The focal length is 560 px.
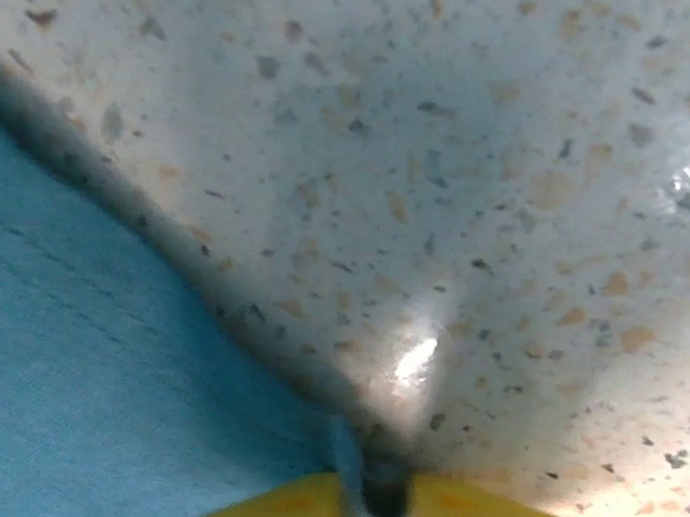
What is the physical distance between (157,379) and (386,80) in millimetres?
50

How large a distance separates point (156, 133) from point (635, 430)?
74mm

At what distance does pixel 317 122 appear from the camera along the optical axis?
0.063m

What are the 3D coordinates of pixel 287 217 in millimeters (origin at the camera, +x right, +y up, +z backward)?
(-7, 5, -69)

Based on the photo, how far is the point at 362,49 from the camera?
5.8cm

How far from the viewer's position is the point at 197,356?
75 millimetres

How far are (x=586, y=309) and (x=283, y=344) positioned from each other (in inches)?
1.59

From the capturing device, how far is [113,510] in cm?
9.1

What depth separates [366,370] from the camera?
7.8 cm

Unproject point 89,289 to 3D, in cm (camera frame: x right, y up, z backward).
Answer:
(-3.3, -0.4, -7.2)

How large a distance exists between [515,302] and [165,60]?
0.049 metres

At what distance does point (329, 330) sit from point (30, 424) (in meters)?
0.049

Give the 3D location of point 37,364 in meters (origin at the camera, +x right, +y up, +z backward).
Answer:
(-0.043, -0.015, -0.079)

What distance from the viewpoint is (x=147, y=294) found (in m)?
0.072

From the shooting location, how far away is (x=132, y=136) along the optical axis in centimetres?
6.7

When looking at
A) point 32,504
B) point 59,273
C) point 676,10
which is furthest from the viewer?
point 32,504

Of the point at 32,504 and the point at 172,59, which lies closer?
the point at 172,59

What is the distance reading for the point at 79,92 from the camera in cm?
6.6

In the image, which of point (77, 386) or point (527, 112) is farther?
point (77, 386)

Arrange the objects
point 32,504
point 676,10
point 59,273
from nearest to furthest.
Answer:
1. point 676,10
2. point 59,273
3. point 32,504

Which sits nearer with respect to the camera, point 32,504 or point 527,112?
point 527,112

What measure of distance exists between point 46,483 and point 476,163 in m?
0.084

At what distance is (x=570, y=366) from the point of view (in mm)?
71
